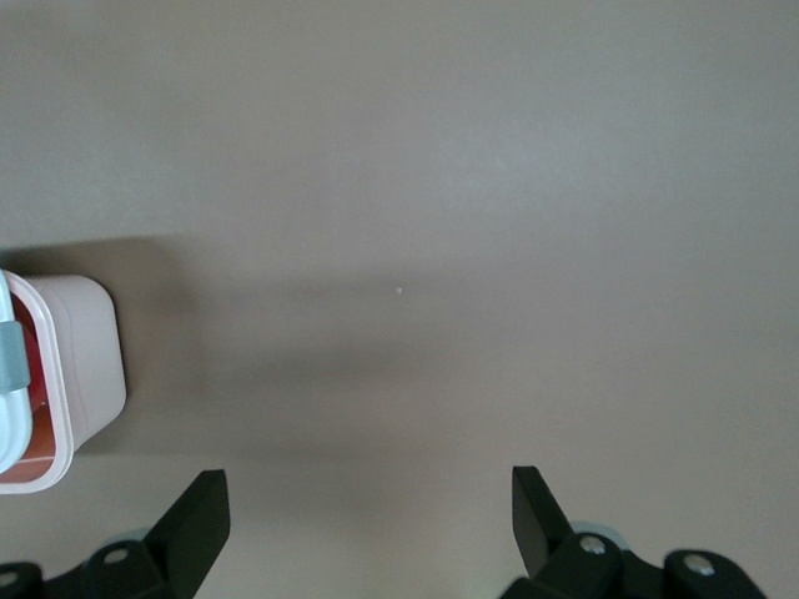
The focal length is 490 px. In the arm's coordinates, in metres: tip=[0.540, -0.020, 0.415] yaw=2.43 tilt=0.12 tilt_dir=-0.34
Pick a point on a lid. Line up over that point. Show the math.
Lid: at (15, 374)
Spot straight below the gripper: (428, 296)
Error right in the image: about -0.374 m
Error up in the image: about -0.048 m
Image right, in the arm's axes = (cos(yaw), sin(yaw)) = (cos(2.43), sin(2.43)) = (-0.757, 0.653)
Image up, in the arm's axes = (-sin(yaw), cos(yaw)) = (-0.653, -0.757)
Move = error right * image right + error up * image up = -0.374 * (-0.757, 0.653) + (-0.048) * (-0.653, -0.757) = (0.314, -0.208) m
Goal = tip + move = (0.540, -0.020) + (0.314, -0.208) = (0.854, -0.228) m
Length of the move = sqrt(0.314^2 + (-0.208)^2) = 0.377 m
Lined up already (within 0.02 m)? 0.377 >= 0.02, so no
